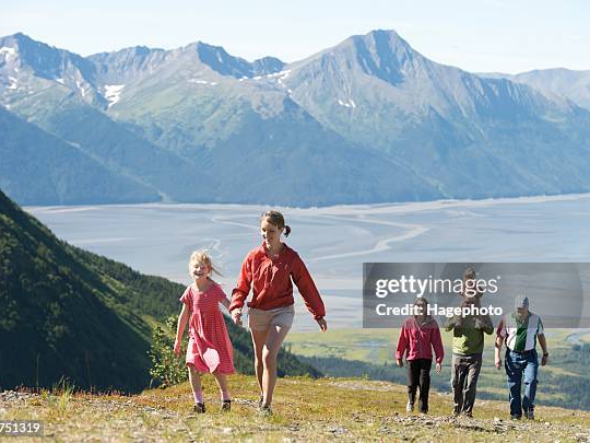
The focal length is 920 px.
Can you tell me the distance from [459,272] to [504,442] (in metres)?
5.45

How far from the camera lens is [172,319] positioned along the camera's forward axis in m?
60.9

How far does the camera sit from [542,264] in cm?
1985

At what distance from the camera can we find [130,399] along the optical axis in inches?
795

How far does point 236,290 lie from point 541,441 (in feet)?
19.4

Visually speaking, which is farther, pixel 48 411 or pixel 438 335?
pixel 438 335

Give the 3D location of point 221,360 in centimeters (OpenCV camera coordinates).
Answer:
(-132, 248, 1650)

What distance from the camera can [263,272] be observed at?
15599mm

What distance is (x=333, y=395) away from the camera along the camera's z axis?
37894 mm

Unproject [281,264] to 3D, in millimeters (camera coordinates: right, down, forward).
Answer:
(-231, 721, 15573)

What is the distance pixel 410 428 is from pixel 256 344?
10.6ft

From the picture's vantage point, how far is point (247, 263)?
15.7 m

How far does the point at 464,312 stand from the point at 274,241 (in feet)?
18.8

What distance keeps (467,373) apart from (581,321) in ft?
14.1

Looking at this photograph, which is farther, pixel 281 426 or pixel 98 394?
pixel 98 394

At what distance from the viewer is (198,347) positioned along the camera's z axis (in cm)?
1653

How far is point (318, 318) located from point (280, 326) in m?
0.68

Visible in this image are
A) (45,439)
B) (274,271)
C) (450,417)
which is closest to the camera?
(45,439)

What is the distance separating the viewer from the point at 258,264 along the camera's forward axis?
15.7 meters

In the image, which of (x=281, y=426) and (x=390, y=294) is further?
(x=390, y=294)

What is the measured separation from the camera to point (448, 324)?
1935cm

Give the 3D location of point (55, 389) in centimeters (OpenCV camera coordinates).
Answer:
(-501, 352, 1928)

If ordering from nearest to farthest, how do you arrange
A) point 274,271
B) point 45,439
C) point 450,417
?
point 45,439
point 274,271
point 450,417
